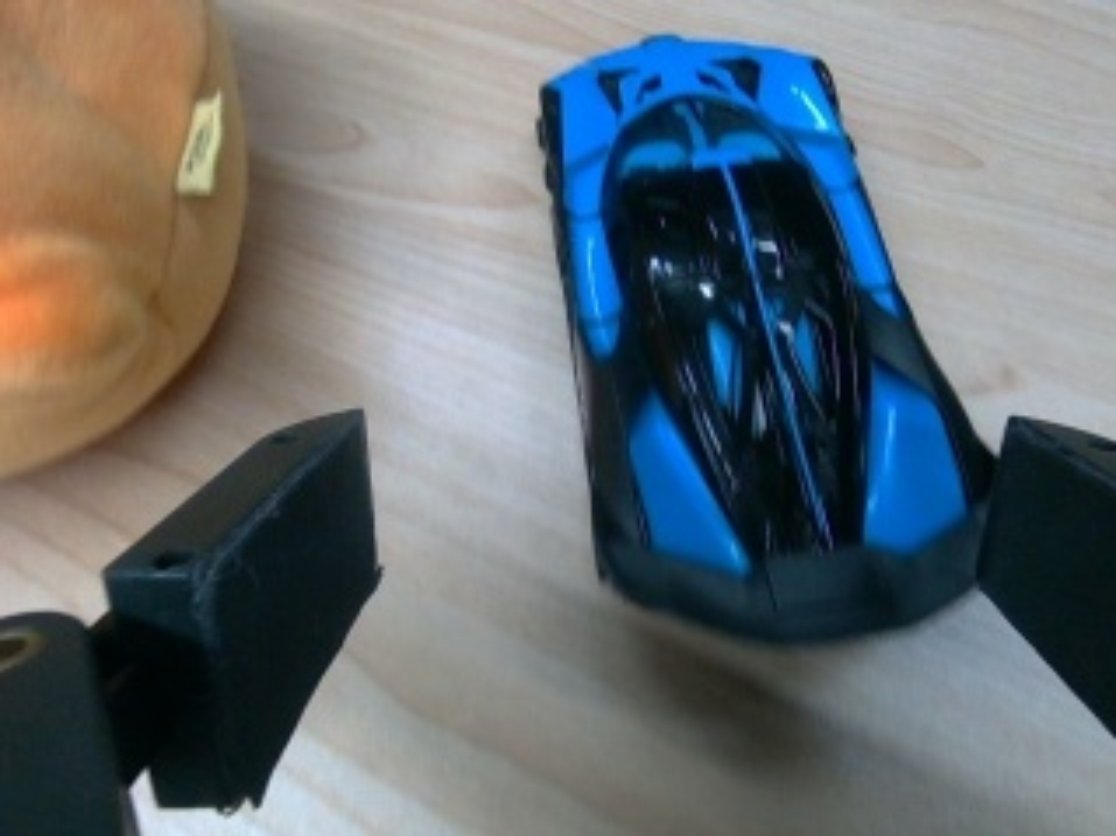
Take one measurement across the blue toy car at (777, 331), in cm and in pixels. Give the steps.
True size ≈ 6.1 cm
Edge pixels: (573, 360), (906, 314)
Apparent size = √((906 − 573)² + (360 − 314)²) = 336 px
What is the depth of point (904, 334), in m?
0.136
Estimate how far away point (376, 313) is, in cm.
17.3
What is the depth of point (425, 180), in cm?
19.1
